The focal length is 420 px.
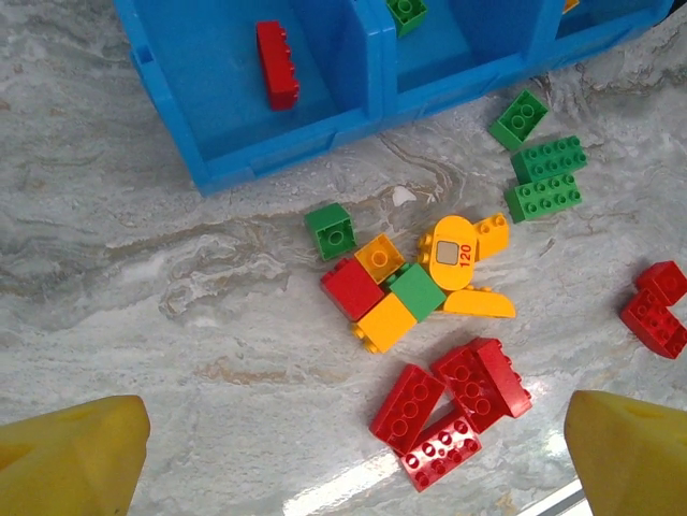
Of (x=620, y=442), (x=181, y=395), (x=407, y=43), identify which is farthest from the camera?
(x=407, y=43)

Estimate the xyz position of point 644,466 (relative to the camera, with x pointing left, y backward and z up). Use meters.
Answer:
(-0.049, -0.069, -0.034)

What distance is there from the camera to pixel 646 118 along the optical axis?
0.442 meters

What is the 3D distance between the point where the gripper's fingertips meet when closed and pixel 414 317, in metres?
0.248

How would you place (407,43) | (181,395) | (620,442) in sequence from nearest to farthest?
(620,442), (181,395), (407,43)

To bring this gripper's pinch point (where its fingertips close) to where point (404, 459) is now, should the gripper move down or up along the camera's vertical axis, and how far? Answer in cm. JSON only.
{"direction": "down", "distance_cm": 12.3}

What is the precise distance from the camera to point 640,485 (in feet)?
0.230

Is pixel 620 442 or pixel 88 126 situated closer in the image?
pixel 620 442

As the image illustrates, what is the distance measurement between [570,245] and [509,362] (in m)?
0.140

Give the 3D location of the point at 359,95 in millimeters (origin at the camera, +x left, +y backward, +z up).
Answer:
(-8, -325, 126)

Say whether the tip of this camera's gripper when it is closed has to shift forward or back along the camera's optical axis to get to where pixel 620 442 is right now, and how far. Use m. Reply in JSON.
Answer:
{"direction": "back", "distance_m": 0.018}

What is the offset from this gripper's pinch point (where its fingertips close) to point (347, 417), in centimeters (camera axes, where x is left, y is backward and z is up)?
(0.2, -25.2, -9.5)

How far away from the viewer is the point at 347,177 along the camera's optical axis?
1.235ft

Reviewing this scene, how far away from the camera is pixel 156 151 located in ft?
1.155

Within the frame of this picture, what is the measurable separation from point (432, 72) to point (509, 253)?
0.187 metres

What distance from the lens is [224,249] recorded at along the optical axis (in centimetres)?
34.9

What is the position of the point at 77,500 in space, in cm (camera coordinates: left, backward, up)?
(4.7, -7.2, -4.2)

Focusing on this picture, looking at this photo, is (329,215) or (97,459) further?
(329,215)

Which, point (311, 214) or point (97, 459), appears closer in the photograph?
point (97, 459)

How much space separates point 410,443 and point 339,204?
200 mm

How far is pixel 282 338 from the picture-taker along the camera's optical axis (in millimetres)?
346

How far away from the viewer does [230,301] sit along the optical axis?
0.344m

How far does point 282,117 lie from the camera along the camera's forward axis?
0.372 m

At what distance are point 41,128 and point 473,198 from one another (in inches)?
14.77

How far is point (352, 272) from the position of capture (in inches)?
13.09

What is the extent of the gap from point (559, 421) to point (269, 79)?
15.33 inches

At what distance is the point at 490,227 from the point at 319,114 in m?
0.180
